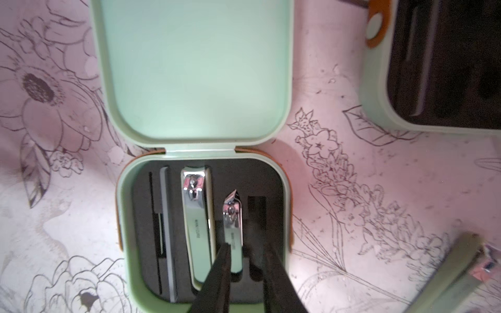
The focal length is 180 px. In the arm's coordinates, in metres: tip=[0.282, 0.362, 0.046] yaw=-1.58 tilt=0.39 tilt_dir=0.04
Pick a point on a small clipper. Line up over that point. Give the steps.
Small clipper: pixel (232, 205)
Spot straight below the gripper: (248, 230)
Offset right in the picture ≈ -0.010 m
Offset up in the picture ≈ 0.017 m
Picture right, in the arm's axes = (cos(yaw), sin(yaw)) = (cos(-1.58), sin(-1.58)) = (-0.009, -1.000)
Picture up, in the arm's axes = (-sin(yaw), cos(yaw)) = (1.000, -0.009)
Move = offset right * picture right + offset up * picture up = -0.010 * (-0.009, -1.000) + 0.017 * (1.000, -0.009) = (0.017, 0.010) m
Goal = tip + move = (0.282, 0.362) + (0.017, 0.010) = (0.299, 0.372) m
Distance to move = sqrt(0.017^2 + 0.010^2) = 0.01972 m
Lined up to begin with (within 0.02 m)? 0.01972 < 0.02, so yes
